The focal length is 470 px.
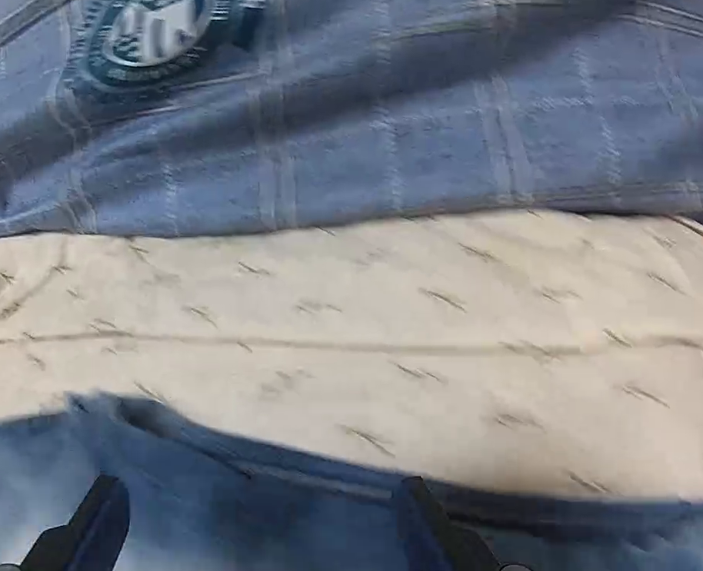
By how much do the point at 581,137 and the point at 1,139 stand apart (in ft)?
1.417

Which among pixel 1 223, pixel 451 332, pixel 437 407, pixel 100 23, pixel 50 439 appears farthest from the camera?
pixel 1 223

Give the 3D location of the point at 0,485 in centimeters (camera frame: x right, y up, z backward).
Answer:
(-15.3, -8.6, -15.2)

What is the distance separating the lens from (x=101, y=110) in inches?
11.68

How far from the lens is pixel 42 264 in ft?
1.096

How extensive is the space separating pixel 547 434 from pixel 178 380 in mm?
192

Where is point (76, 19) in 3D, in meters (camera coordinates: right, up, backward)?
(-0.207, 0.231, -0.296)

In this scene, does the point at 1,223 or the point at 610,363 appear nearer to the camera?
the point at 610,363

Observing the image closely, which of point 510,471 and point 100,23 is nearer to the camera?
point 510,471

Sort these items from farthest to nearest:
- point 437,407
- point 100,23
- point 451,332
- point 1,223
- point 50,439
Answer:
point 1,223 → point 100,23 → point 451,332 → point 437,407 → point 50,439

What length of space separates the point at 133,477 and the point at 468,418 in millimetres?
149

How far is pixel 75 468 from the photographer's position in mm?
153

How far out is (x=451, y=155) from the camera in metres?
0.308

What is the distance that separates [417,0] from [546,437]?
0.278 meters

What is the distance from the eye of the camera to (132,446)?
16.2 centimetres

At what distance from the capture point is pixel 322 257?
300 millimetres

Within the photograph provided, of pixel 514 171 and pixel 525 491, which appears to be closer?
pixel 525 491

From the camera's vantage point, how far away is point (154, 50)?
282mm

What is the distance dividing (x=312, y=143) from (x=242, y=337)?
0.147 metres

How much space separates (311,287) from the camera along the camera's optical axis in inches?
11.11

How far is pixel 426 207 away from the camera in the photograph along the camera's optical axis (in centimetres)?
31.0

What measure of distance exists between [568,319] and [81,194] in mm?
348

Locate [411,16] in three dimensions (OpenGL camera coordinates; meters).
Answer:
(0.049, 0.183, -0.283)
